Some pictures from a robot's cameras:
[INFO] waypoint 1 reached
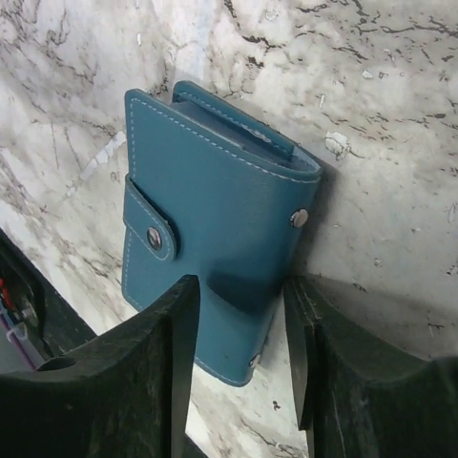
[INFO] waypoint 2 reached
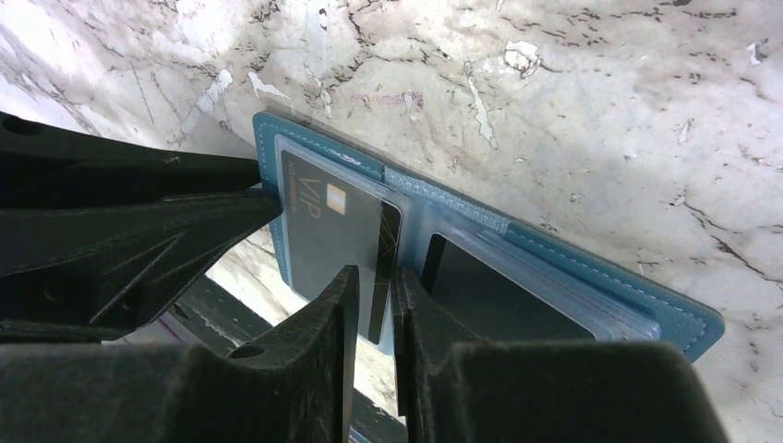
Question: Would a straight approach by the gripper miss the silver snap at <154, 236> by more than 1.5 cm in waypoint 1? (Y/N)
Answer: Y

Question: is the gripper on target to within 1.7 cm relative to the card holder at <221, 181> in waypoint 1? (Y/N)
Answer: N

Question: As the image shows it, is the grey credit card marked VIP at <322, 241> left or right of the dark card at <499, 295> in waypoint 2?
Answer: left

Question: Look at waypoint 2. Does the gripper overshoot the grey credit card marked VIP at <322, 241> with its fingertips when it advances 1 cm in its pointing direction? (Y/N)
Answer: N

